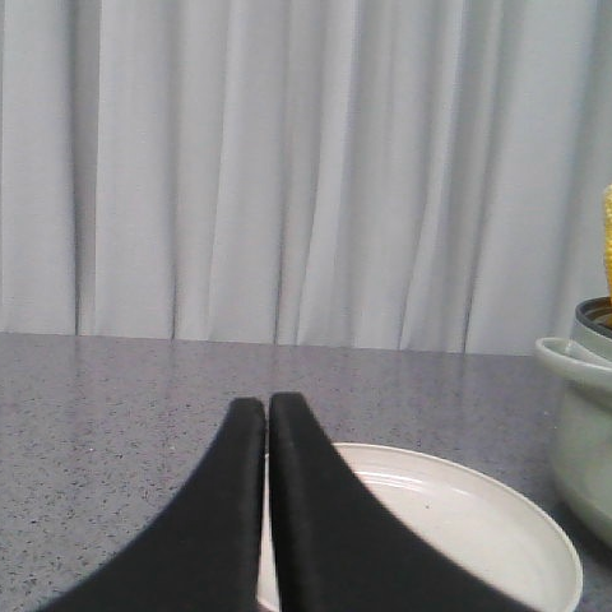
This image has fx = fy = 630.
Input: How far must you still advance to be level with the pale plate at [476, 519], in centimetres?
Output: 20.4 centimetres
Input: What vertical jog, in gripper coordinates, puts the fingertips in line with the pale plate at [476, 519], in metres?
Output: 0.207 metres down
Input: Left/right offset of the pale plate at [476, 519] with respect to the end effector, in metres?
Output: 0.132 metres to the right
